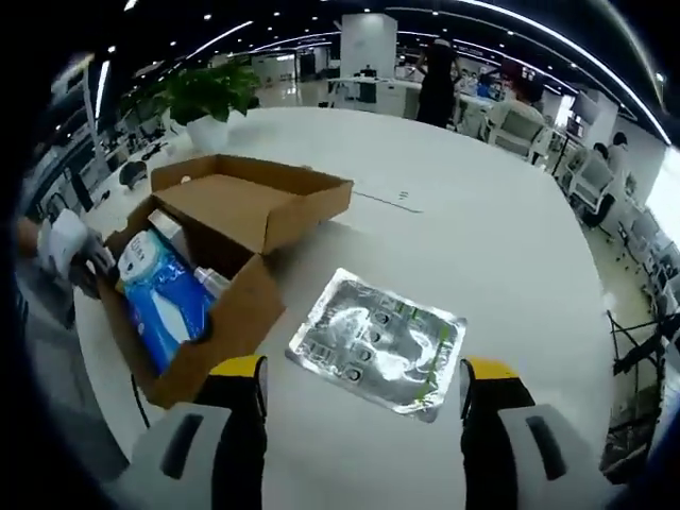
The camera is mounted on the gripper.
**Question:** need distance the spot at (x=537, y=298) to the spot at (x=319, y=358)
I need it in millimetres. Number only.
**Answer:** 302

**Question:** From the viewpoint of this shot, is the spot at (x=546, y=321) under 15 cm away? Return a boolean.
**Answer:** False

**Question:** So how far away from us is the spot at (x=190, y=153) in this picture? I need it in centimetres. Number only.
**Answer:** 56.3

